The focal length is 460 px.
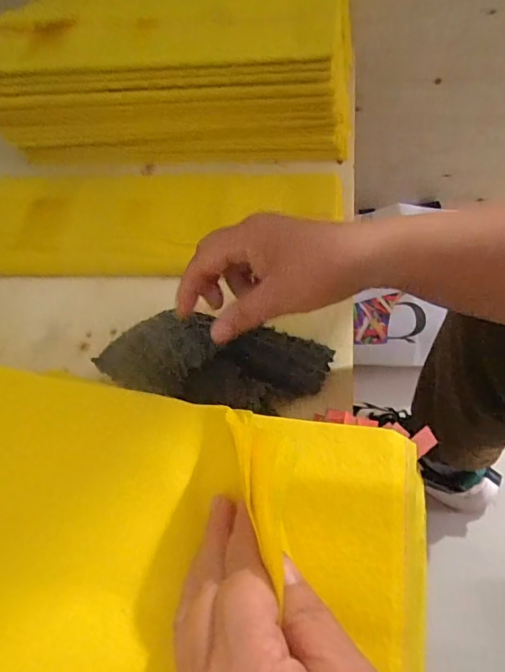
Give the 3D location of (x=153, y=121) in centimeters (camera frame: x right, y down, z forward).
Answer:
(-10.1, -22.1, 46.2)

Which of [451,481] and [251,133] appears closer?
[251,133]

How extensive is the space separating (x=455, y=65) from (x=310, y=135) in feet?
1.179

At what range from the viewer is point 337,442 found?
0.244 metres

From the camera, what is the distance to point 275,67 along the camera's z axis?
397mm

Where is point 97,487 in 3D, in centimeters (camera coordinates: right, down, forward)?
(-8.2, 7.9, 24.9)

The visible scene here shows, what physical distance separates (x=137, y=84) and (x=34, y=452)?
0.350 m

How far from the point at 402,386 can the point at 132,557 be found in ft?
2.026

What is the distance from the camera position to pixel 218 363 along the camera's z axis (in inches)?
12.80

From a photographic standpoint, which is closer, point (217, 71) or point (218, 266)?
point (218, 266)

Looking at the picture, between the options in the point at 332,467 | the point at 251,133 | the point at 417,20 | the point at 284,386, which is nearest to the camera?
the point at 332,467

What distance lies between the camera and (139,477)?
0.819 feet

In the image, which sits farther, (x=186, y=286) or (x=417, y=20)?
(x=417, y=20)

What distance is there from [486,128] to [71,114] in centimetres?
64.5

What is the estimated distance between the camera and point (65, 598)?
22.7 centimetres

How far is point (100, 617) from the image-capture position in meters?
0.223

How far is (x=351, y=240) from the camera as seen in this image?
10.92 inches

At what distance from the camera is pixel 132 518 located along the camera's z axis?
24.2cm

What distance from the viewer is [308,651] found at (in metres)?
0.169

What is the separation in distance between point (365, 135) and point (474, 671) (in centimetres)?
77.4

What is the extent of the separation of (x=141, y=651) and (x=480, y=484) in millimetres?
544

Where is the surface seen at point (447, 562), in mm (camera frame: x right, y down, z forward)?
(264, 306, 656)

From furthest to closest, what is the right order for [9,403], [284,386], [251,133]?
[251,133] → [284,386] → [9,403]
